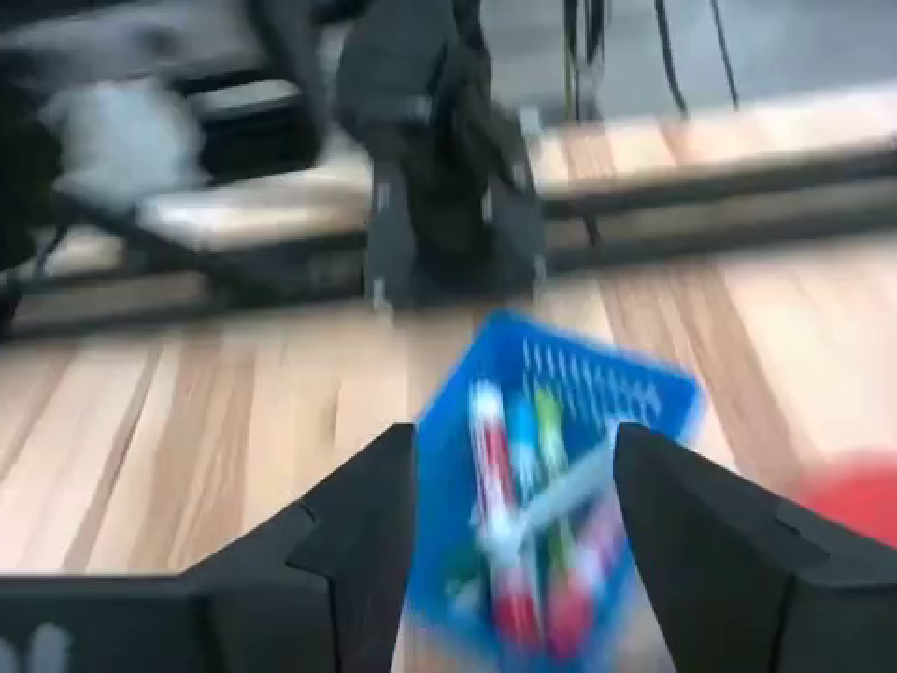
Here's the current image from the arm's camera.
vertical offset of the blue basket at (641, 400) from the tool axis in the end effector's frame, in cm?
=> You'd move 7.8 cm down.
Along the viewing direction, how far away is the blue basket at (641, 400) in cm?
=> The depth is 29.9 cm.
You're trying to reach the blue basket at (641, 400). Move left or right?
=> I'd say right.
